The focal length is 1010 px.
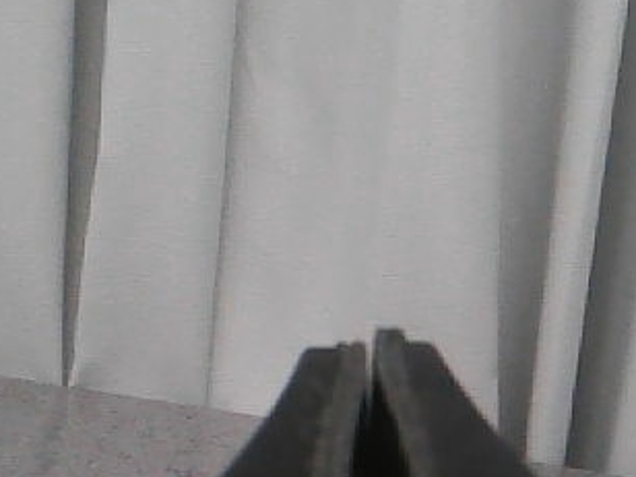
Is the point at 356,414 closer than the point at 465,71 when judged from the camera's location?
Yes

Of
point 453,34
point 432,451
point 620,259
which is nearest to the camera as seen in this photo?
point 432,451

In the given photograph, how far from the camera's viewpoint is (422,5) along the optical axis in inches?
24.14

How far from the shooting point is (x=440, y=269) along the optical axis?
63.9 cm

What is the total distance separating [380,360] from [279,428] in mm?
22

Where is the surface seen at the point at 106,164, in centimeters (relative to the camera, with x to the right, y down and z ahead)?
(-12.9, -4.6, 62.5)

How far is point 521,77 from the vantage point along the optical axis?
25.26 inches

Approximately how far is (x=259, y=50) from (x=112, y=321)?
0.195m

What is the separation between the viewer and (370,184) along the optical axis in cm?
63.9

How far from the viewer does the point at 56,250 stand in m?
0.648

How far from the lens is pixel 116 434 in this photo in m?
0.587

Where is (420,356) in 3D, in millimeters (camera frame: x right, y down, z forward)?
(12, 13, 117)

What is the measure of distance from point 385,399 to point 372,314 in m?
0.541

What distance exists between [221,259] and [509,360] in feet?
0.652

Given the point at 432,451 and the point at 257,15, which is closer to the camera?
the point at 432,451

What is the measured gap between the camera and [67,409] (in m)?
0.618

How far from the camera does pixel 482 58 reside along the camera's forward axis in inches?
24.40

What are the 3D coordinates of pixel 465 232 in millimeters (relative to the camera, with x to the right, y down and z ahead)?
(93, -4, 635)

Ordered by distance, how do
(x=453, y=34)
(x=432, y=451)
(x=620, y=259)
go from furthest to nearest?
1. (x=620, y=259)
2. (x=453, y=34)
3. (x=432, y=451)

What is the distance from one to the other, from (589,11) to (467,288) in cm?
19.0

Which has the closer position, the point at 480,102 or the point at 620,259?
the point at 480,102

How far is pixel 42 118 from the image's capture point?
0.633 metres

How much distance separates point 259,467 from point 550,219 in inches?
22.72
